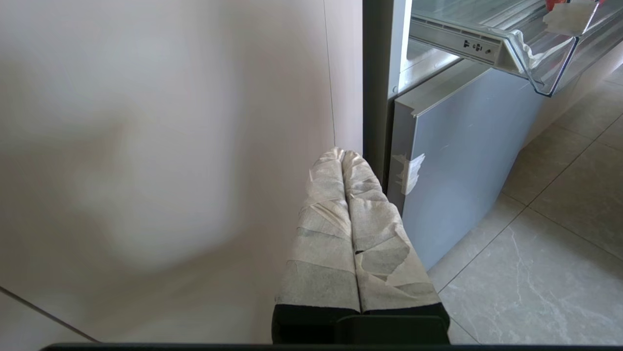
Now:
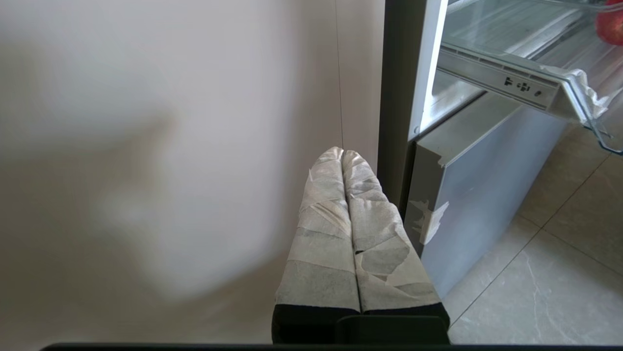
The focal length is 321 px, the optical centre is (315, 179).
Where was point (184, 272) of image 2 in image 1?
[204, 189]
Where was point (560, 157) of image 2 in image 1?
[548, 142]
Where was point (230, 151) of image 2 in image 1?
[242, 87]
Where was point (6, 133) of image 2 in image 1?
[96, 50]
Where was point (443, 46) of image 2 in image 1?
[414, 17]
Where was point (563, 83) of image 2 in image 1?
[504, 40]
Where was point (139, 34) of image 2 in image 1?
out of view
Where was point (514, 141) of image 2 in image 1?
[485, 107]
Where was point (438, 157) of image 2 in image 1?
[412, 109]
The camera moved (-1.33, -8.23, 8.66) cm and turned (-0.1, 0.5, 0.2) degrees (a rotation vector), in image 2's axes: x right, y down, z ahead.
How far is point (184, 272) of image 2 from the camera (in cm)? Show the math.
Same point in image 1: (204, 189)
Lens distortion: small
With the camera's turn undone = (204, 189) rotated by (0.1, -0.5, -0.2) degrees = (201, 189)
Disparity in y = 189 − 272 = -83 px
Pixels from centre = 189 − 179 = 10 px
Depth = (focal length × move down − pixels from centre × move ahead) ÷ disparity = (321 × (-8.23) − 10 × 8.66) ÷ (-83) = (-2641.83 − 86.6) ÷ (-83) = -2728.43 ÷ (-83) = 32.9 cm
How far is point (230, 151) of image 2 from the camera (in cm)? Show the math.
Same point in image 1: (242, 87)
Lens distortion: small
With the camera's turn undone = (242, 87) rotated by (0.1, -0.5, -0.2) degrees = (239, 86)
Disparity in y = 86 − 151 = -65 px
Pixels from centre = 86 − 179 = -93 px
Depth = (focal length × move down − pixels from centre × move ahead) ÷ disparity = (321 × (-8.23) − (-93) × 8.66) ÷ (-65) = (-2641.83 − (-805.38)) ÷ (-65) = -1836.45 ÷ (-65) = 28.3 cm
